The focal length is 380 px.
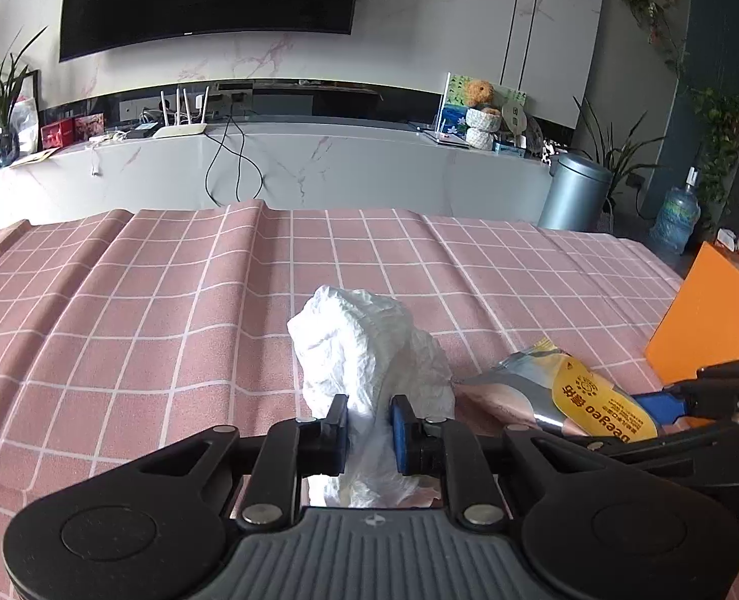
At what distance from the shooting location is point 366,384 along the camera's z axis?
14.0 cm

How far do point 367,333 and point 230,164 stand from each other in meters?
1.29

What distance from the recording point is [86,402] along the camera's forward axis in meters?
0.17

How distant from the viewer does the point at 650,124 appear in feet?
5.25

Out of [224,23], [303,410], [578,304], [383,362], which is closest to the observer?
[383,362]

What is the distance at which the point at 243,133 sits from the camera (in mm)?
1183

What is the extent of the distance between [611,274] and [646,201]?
2227mm

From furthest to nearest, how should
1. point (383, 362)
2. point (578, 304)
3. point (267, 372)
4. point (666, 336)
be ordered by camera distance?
point (578, 304)
point (666, 336)
point (267, 372)
point (383, 362)

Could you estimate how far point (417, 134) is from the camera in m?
1.46

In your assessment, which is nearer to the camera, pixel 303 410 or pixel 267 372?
pixel 303 410

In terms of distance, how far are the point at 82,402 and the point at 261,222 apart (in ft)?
0.82

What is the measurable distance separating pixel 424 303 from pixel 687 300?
0.725 feet

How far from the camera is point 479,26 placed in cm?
125.5

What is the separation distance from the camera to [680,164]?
1741mm

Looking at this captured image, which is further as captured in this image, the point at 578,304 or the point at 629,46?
the point at 629,46

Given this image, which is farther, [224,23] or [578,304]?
[224,23]

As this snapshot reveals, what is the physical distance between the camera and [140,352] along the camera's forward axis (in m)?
0.21

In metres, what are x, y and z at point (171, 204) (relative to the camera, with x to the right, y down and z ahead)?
(-0.749, -0.367, 1.259)

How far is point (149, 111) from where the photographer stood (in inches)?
48.05

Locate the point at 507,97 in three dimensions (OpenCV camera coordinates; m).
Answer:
(0.617, -0.916, 1.445)

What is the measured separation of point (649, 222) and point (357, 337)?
2704 millimetres

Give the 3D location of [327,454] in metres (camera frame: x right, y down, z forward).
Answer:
(-0.011, 0.042, 0.096)

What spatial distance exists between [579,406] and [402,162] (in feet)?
4.32
